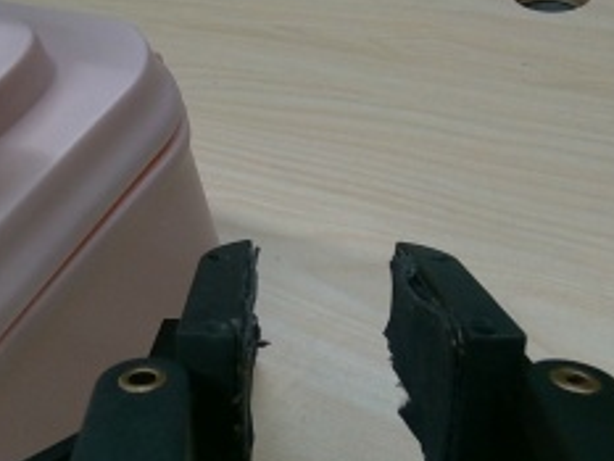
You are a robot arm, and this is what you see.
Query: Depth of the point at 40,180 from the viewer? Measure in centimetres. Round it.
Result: It's roughly 11 centimetres from the lens.
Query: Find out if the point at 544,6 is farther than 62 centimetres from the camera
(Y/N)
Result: N
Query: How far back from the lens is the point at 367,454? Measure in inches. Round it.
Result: Close to 8 inches.
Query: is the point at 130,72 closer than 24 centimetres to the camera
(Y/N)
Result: Y
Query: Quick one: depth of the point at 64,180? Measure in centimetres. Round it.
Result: It's roughly 11 centimetres from the lens.
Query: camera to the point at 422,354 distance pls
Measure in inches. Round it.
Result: The point at 422,354 sits about 3 inches away.
